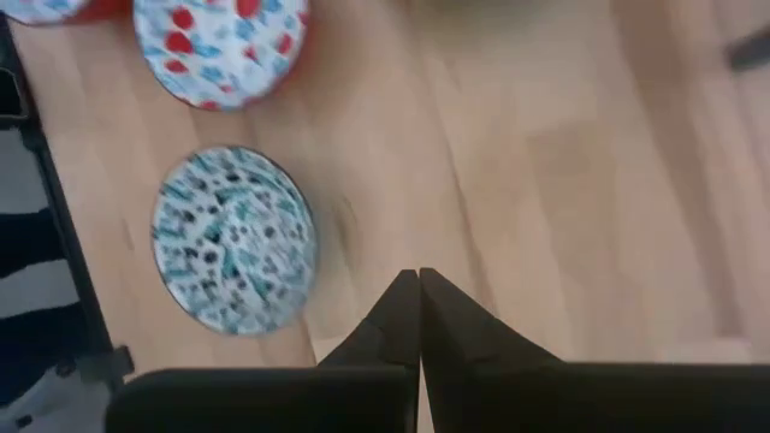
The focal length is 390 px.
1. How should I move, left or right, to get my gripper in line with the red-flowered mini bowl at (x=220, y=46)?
left
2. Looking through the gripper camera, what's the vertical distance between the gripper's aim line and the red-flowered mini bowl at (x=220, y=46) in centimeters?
7.4 centimeters up
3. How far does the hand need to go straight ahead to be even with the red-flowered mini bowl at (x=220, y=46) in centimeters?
~20.6 centimeters
